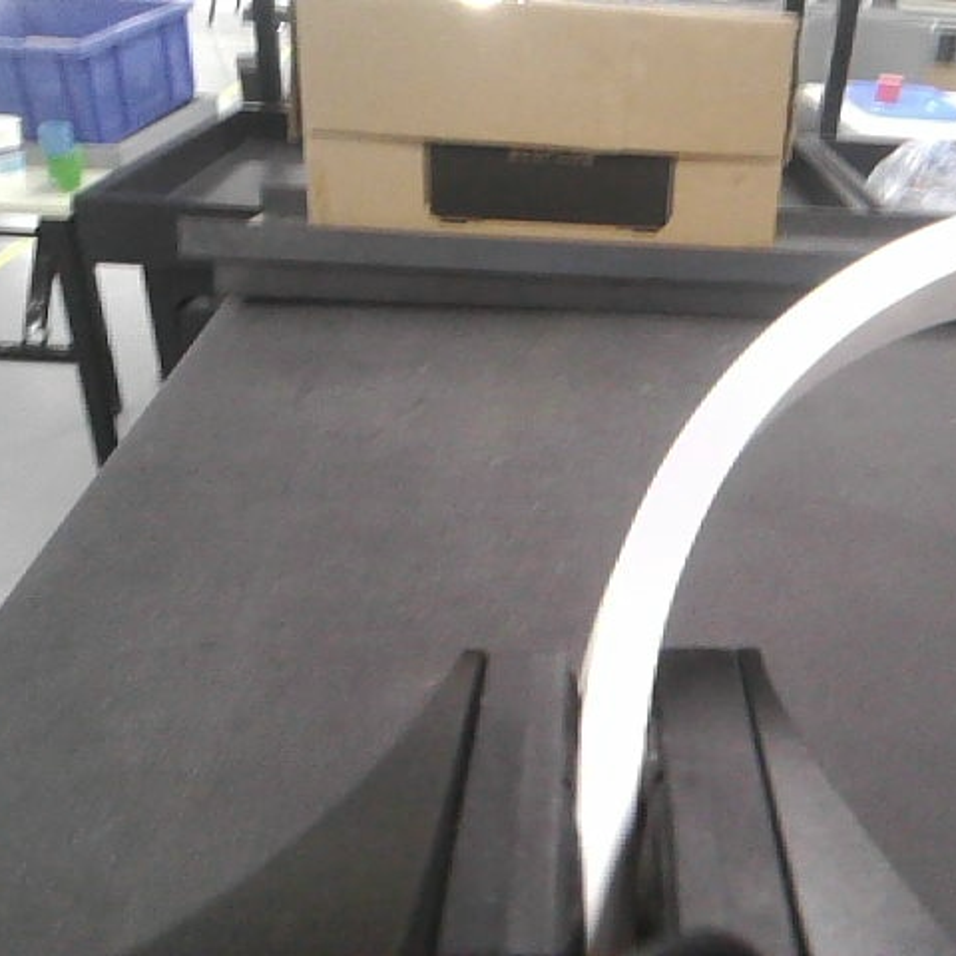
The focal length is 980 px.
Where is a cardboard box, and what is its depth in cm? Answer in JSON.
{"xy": [538, 118], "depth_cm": 92.4}
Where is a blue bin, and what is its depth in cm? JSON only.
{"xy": [100, 64], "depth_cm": 141.9}
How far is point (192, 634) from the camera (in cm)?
56.3
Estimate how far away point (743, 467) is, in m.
0.756
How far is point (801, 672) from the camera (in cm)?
56.3
